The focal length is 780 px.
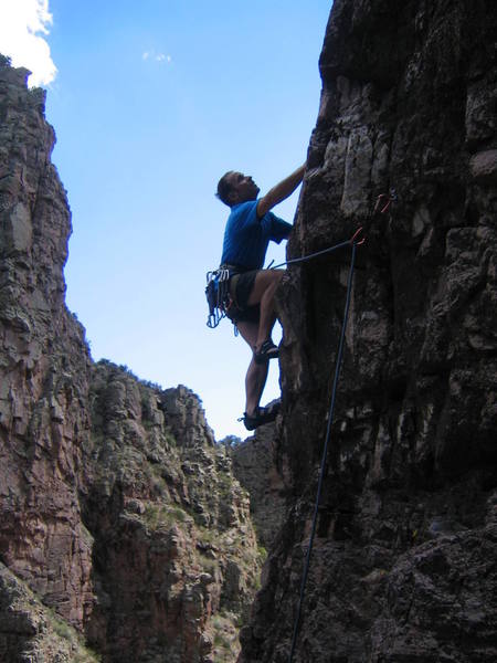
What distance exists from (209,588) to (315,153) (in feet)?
72.0

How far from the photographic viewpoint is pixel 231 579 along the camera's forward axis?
27.3m

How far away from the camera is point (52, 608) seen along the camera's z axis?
23141 millimetres

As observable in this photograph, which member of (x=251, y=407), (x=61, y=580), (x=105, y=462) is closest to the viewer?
(x=251, y=407)

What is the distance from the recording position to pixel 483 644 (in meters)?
3.74

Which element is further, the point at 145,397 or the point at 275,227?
the point at 145,397

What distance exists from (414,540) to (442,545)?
2.37 feet

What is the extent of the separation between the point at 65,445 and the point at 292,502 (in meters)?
20.5

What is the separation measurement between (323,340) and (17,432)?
63.8 feet

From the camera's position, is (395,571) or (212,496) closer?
(395,571)

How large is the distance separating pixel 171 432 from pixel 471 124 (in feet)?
94.5

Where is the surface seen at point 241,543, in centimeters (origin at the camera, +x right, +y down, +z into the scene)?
(-27, 801, 2955)

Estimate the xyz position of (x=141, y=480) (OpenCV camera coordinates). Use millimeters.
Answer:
(-3879, 5407, 28391)

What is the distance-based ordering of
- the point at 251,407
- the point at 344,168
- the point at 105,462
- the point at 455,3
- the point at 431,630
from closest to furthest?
the point at 431,630 → the point at 455,3 → the point at 344,168 → the point at 251,407 → the point at 105,462

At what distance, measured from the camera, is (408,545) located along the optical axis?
493cm

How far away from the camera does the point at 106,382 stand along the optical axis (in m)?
32.1

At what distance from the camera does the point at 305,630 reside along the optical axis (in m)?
5.39

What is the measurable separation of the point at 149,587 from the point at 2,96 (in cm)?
2030

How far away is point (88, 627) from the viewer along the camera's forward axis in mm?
24609

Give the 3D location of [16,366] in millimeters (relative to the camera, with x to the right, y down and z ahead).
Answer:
(-7400, 1107, 24828)

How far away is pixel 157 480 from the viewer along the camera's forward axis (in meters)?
29.2

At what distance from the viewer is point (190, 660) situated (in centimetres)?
2441

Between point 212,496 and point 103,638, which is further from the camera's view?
point 212,496
